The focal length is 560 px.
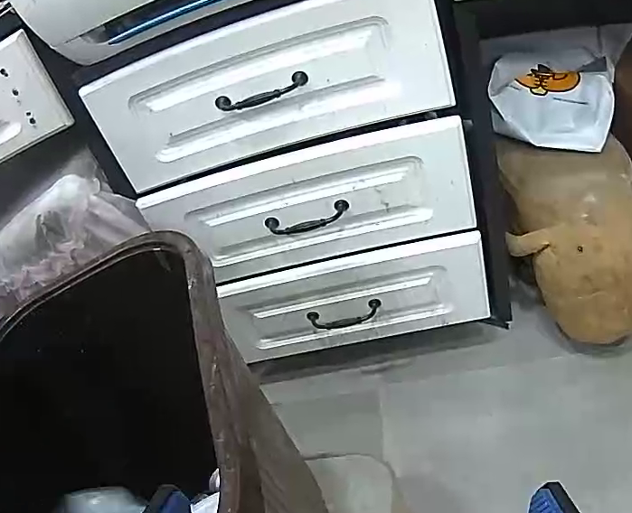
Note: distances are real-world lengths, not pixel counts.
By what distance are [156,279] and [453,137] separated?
0.40 metres

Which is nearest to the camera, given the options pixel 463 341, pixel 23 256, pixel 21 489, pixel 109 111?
pixel 21 489

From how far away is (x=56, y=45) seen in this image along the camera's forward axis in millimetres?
578

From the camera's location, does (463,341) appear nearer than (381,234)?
No

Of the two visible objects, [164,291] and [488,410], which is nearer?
[164,291]

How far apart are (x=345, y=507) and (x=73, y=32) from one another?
1.968 ft

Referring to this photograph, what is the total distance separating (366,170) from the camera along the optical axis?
0.68 meters

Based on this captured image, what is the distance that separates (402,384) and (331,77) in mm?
500

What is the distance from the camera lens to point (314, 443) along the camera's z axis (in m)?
0.84

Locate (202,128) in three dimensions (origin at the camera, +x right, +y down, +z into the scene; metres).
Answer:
(-0.140, -0.160, 0.666)

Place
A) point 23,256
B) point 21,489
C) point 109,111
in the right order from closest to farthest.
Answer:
point 21,489, point 109,111, point 23,256

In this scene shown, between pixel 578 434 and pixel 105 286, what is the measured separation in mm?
656

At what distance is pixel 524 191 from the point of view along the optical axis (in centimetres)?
78.9

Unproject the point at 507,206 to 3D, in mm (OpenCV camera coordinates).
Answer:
(292, -84, 823)

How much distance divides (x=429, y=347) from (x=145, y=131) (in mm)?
567

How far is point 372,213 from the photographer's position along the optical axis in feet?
2.38

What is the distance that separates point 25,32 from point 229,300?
0.49 metres

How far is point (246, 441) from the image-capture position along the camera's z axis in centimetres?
24.6

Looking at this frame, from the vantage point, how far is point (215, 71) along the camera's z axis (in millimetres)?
616

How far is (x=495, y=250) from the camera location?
763 mm

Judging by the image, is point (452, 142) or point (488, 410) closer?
point (452, 142)

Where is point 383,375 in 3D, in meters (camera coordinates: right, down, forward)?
(0.111, 0.195, 0.898)

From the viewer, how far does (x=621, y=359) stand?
0.77 m
